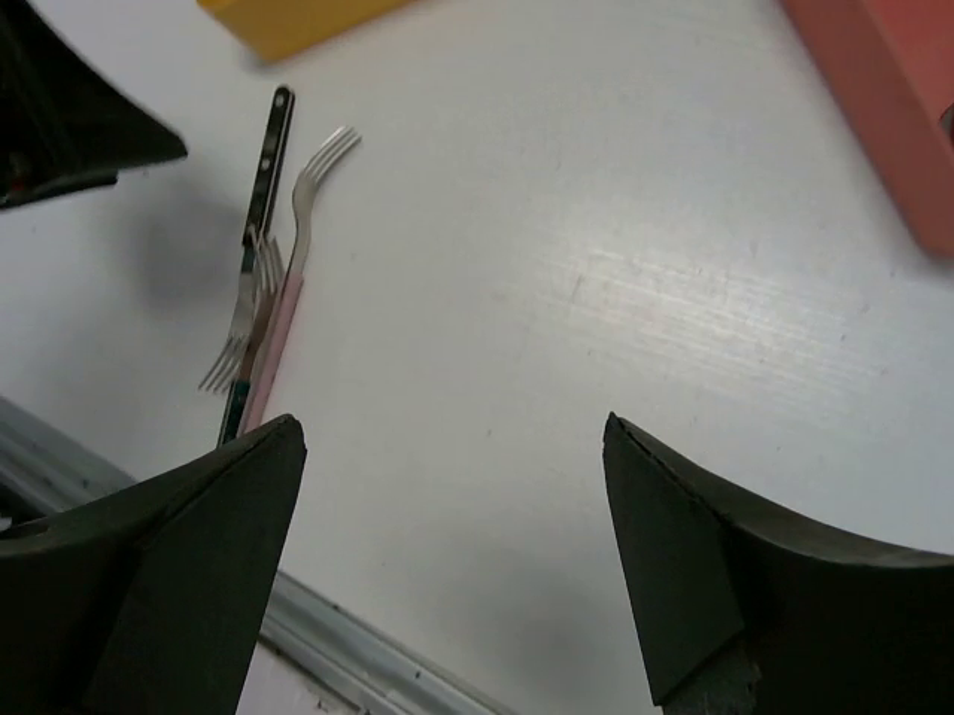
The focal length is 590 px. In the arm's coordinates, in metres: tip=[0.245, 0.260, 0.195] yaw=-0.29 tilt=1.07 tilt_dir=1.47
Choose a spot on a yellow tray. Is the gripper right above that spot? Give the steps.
Yellow tray: at (276, 29)
Where the gripper would land: (575, 444)
Offset right in the image ≈ -0.186 m
Offset up in the image ≈ 0.270 m
Image right, in the arm's axes = (cos(yaw), sin(yaw)) = (cos(-0.29), sin(-0.29)) = (0.958, -0.286)
Image up, in the arm's axes = (-sin(yaw), cos(yaw)) = (0.286, 0.958)
Move = offset right × image right + offset up × image up = -0.186 × (0.958, -0.286) + 0.270 × (0.286, 0.958) = (-0.101, 0.312) m
New position = tip + move = (0.245, 0.260) + (-0.101, 0.312) = (0.144, 0.572) m
Length of the move = √((-0.101)² + 0.312²) = 0.328 m
Lined up (within 0.02 m)? 0.328 ≥ 0.02, so no
